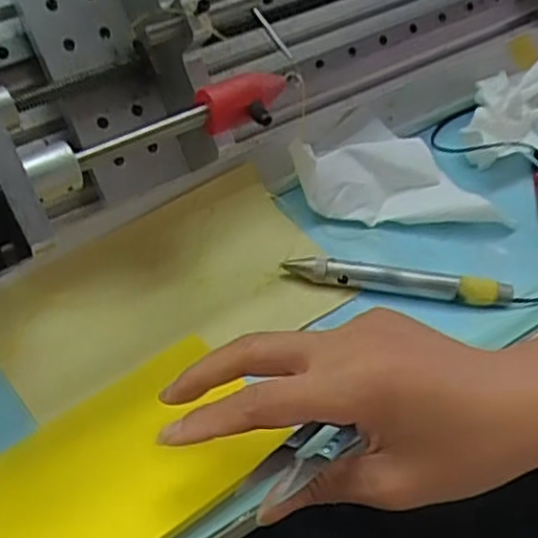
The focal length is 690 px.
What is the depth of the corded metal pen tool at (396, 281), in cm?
38.6
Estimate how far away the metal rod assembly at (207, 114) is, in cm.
28.4
